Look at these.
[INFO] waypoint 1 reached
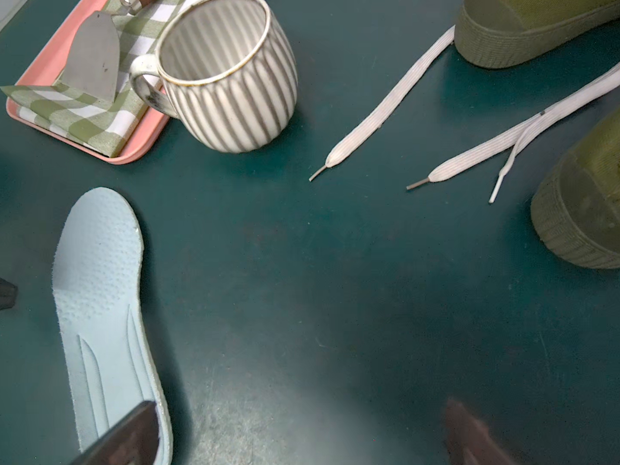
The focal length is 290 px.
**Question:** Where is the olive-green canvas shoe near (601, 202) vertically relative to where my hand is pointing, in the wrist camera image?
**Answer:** up by 4.5 cm

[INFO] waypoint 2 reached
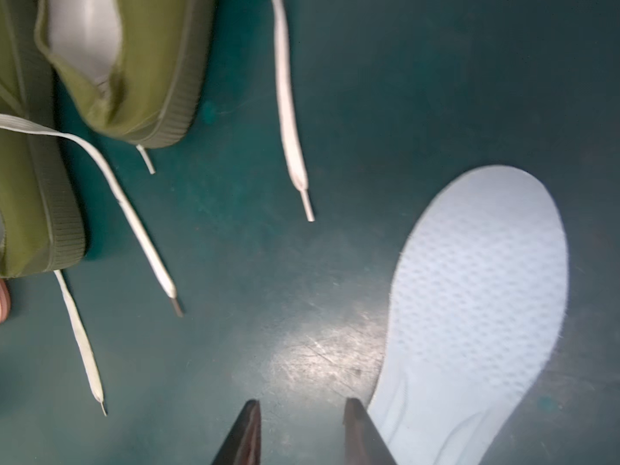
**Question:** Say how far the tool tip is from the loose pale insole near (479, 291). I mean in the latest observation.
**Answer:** 13.0 cm

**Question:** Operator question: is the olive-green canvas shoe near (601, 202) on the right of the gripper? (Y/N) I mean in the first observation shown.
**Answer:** Y

